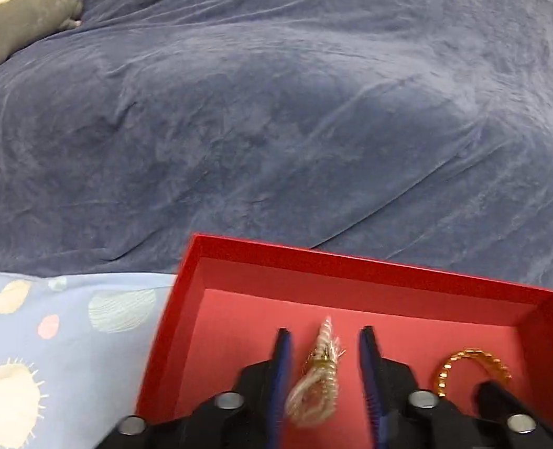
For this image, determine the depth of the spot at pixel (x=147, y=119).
About 531 mm from the camera.

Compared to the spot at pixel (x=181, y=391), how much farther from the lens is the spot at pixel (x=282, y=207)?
The spot at pixel (x=282, y=207) is 457 mm farther back.

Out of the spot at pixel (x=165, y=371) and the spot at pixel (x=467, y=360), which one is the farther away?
The spot at pixel (x=467, y=360) is farther.

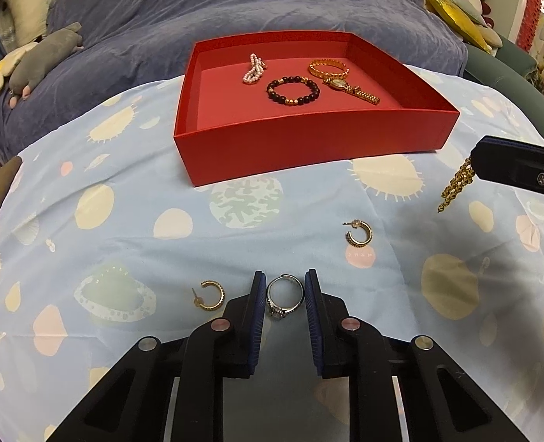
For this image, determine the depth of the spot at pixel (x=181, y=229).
About 154 mm from the camera.

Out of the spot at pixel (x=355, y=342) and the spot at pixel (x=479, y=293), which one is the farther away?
The spot at pixel (x=479, y=293) is farther.

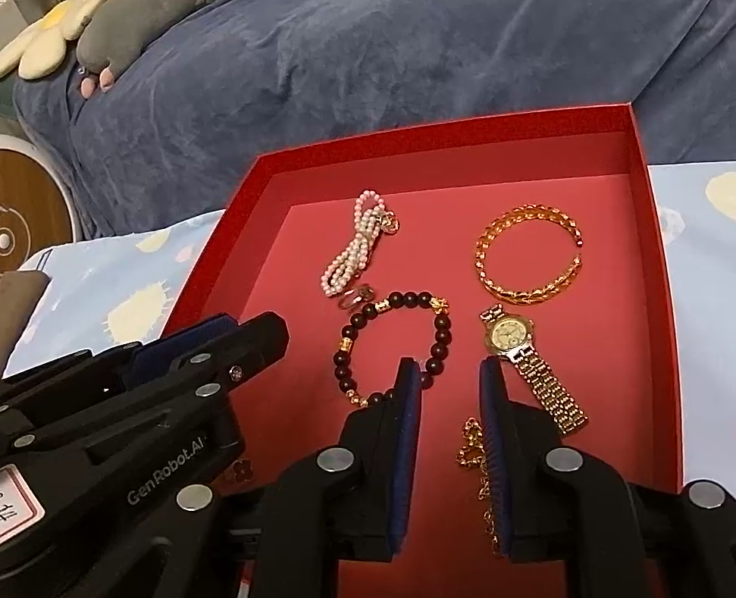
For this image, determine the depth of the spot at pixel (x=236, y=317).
About 288 mm from the camera.

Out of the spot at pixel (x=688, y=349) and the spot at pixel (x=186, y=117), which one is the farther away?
The spot at pixel (x=186, y=117) is farther.

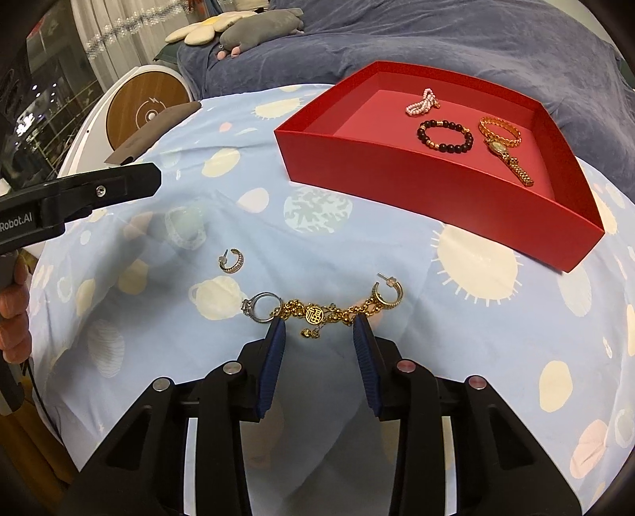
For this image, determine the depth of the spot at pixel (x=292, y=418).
About 102 mm from the camera.

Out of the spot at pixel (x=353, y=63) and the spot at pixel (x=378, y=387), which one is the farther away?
The spot at pixel (x=353, y=63) is farther.

